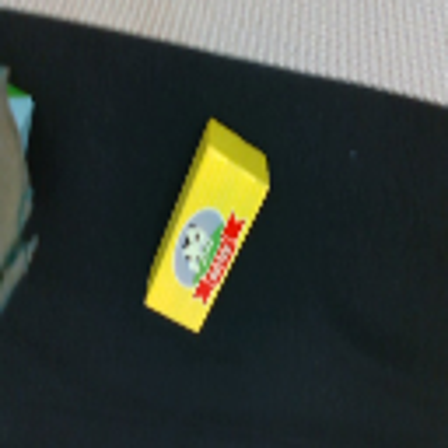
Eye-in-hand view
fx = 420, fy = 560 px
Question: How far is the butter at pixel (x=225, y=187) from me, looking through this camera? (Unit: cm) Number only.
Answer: 20.7

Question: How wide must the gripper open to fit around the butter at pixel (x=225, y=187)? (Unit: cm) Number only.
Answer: 3.7

